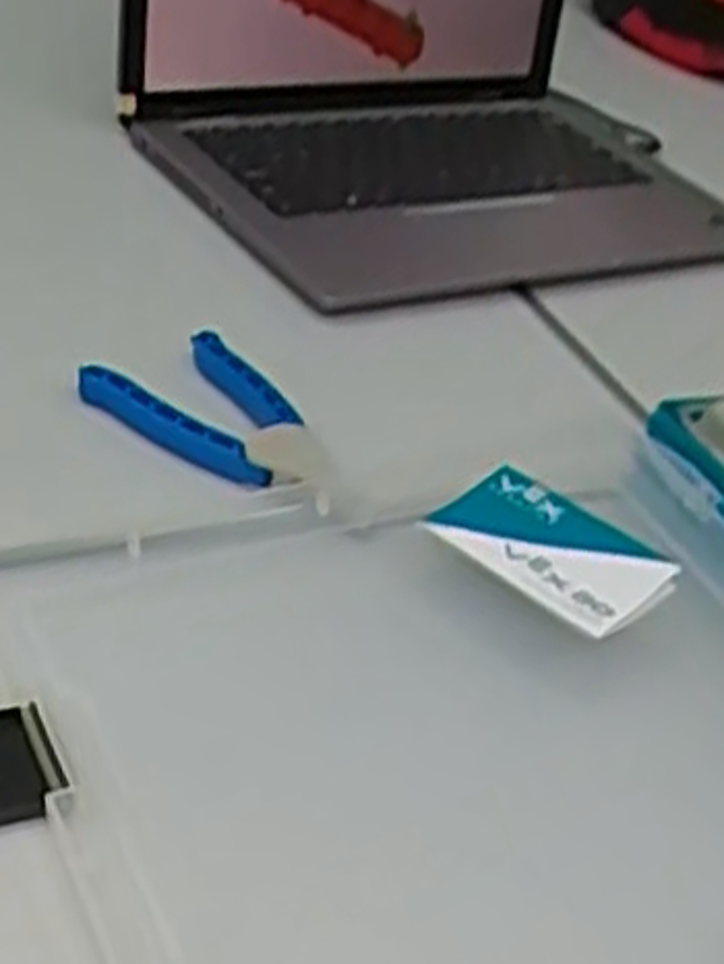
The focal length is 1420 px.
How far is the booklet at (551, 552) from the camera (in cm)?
48.2
